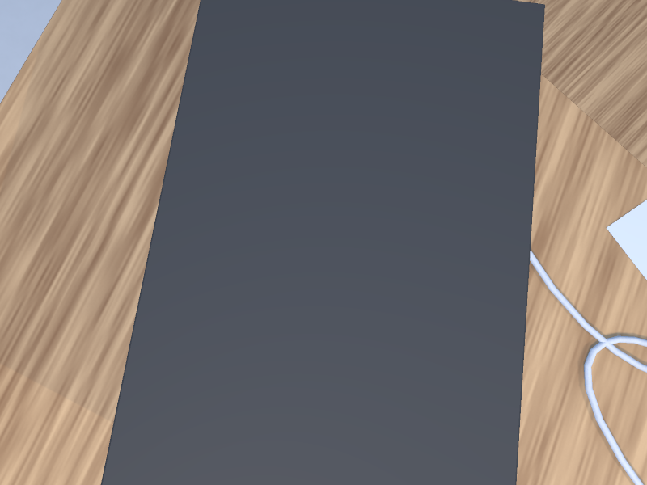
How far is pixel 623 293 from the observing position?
0.249 meters

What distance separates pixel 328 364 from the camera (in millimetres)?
166

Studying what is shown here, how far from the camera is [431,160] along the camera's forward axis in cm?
18.0

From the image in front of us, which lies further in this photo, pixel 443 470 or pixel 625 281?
pixel 625 281

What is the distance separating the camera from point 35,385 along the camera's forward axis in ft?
0.781

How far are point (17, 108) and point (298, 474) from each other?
246 mm

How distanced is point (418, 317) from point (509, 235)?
46mm

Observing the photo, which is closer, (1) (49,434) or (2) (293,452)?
(2) (293,452)

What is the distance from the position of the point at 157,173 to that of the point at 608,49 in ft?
0.873

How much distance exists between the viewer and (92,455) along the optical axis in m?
0.233

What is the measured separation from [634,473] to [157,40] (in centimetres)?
33.9

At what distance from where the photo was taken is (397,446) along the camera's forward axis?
16.1 centimetres

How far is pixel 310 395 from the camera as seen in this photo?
0.539 feet

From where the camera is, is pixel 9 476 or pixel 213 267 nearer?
pixel 213 267

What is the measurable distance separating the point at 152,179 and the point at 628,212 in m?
0.259

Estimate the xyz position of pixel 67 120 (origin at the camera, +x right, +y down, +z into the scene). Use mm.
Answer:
(-142, -68, 263)

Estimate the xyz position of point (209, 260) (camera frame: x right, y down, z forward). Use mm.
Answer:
(-41, 7, 172)

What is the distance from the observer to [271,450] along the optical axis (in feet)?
0.528

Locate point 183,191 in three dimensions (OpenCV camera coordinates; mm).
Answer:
(-52, -19, 177)

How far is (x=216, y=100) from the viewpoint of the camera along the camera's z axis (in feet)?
0.601

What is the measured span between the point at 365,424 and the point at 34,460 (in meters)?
0.176
